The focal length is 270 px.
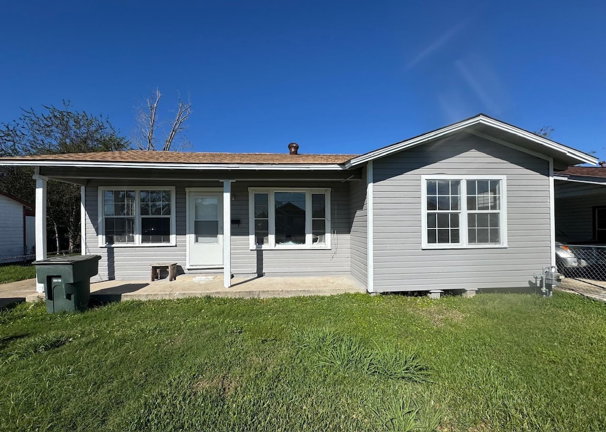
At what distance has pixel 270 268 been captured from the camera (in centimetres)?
701

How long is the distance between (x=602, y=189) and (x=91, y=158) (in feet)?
39.2

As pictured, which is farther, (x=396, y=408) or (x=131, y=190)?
(x=131, y=190)

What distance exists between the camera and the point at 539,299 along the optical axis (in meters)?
5.40

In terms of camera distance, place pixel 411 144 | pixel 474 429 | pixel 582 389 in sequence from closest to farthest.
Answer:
pixel 474 429
pixel 582 389
pixel 411 144

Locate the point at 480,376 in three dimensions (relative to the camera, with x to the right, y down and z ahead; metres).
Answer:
(1.83, 1.66, 2.79)

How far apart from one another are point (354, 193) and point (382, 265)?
78.3 inches

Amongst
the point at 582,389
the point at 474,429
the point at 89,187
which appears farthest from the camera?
the point at 89,187

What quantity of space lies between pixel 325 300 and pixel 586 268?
7652 mm

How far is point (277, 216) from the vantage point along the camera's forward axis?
7066 mm

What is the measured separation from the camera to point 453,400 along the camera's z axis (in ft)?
8.06

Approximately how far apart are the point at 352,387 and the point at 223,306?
312cm

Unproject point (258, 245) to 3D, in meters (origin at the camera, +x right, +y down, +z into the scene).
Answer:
(-1.15, 0.78, 7.02)

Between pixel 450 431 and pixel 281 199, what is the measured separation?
5.66 m

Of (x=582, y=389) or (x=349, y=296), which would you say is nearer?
(x=582, y=389)

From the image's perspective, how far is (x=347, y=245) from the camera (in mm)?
7172

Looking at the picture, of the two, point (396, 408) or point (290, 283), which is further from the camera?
point (290, 283)

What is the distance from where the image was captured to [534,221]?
5.85m

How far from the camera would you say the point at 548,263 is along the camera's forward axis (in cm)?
583

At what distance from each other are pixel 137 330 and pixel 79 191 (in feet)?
50.9

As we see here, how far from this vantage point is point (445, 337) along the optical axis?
3.76 m

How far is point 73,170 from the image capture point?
5.87 metres

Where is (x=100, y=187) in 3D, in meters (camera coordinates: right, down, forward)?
(-5.10, -0.72, 6.80)
